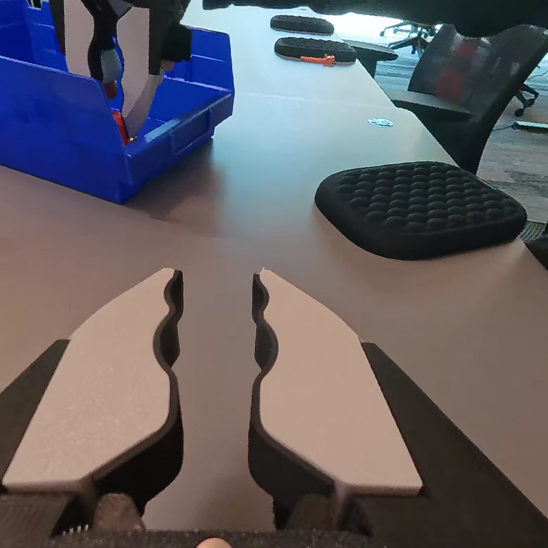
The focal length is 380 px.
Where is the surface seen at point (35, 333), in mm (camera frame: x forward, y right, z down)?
(207, -145, 37)

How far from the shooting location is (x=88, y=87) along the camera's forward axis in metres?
0.26

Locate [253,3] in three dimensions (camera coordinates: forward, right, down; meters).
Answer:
(0.343, -0.023, -0.227)

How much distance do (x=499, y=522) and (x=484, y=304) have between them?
266mm

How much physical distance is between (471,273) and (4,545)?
342 millimetres

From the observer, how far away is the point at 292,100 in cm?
61.6

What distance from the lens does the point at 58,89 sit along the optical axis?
0.26 metres

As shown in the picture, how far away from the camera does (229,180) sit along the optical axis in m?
0.39

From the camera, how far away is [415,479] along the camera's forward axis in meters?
0.07

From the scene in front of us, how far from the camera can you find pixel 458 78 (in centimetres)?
109.4

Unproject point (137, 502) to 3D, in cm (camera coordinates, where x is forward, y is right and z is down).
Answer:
(6.5, -2.6, 4.3)

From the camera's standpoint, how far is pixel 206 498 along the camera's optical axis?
6.28 inches

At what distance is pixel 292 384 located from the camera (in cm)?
8.1

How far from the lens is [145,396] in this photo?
73 mm

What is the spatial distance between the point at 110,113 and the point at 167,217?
9.1 cm
